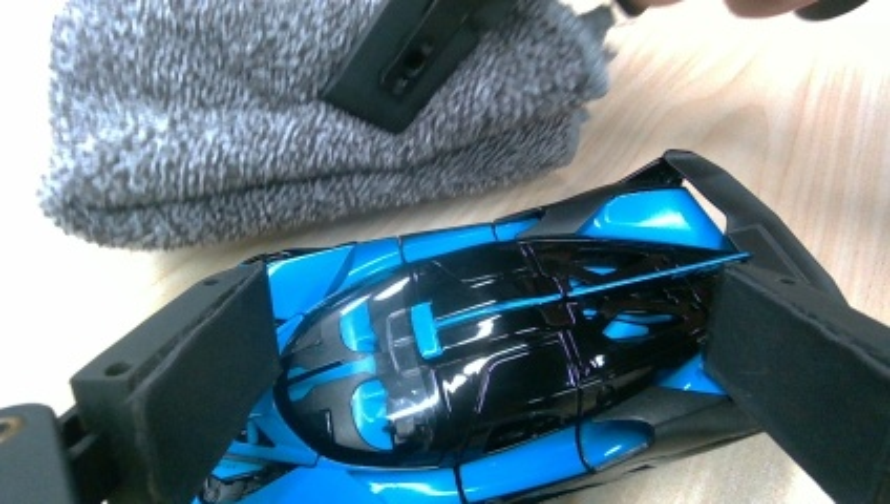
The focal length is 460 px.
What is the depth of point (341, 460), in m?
0.09
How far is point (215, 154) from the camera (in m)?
0.11
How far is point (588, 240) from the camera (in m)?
0.11
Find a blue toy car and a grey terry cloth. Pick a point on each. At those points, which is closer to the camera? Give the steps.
Blue toy car: pixel (492, 379), depth ≈ 8.7 cm
Grey terry cloth: pixel (208, 156), depth ≈ 11.1 cm
Compare the depths: 8.7 < 11.1
Closer: blue toy car
